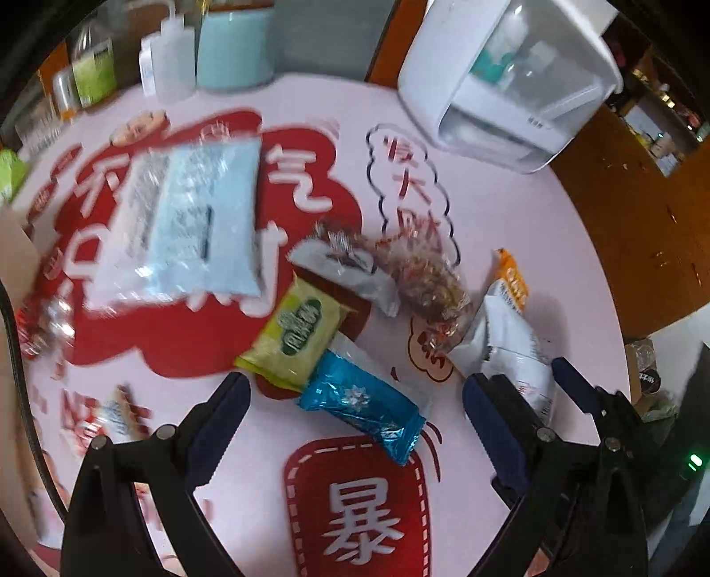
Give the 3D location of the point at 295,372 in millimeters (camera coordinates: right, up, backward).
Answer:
(-32, -40, -148)

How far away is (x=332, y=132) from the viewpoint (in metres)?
0.260

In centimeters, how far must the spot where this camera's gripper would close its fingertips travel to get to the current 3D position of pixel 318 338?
3.6

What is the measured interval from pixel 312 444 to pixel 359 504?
0.171 feet

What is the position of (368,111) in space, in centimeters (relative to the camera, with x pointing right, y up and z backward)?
(2.0, 25.0, -29.8)

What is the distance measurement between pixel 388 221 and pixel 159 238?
181mm

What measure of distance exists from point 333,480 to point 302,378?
6.9 centimetres

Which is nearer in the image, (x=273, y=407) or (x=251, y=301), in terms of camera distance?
(x=273, y=407)

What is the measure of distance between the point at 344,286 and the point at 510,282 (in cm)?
14.3

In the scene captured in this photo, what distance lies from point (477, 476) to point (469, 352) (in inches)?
4.02

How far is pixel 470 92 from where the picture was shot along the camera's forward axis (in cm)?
20.6

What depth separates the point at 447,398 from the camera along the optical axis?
18.1 centimetres

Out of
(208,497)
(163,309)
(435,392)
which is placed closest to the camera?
(208,497)

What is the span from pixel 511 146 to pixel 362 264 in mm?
304

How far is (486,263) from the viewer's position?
241 mm

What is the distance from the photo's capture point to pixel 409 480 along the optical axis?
0.498ft

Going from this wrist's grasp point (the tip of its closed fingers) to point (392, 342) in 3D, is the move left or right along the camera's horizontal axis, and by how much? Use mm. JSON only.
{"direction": "right", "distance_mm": 27}

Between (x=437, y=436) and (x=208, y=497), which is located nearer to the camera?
(x=208, y=497)

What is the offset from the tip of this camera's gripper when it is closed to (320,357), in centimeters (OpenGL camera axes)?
(-1.9, 0.3, -2.4)

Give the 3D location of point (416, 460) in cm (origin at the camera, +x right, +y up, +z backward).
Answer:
(4.3, -10.7, -15.9)

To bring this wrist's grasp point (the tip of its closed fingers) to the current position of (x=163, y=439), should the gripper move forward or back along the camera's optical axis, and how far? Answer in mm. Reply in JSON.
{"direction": "back", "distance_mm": 69}

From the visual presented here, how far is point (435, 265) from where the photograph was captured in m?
0.184

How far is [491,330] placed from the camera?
0.163m

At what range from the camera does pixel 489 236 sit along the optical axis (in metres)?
0.258

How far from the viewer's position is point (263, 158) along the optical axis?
8.72 inches

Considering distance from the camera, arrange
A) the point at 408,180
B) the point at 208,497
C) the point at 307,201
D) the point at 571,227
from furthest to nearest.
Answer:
1. the point at 571,227
2. the point at 408,180
3. the point at 307,201
4. the point at 208,497

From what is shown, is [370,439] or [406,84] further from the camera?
[406,84]
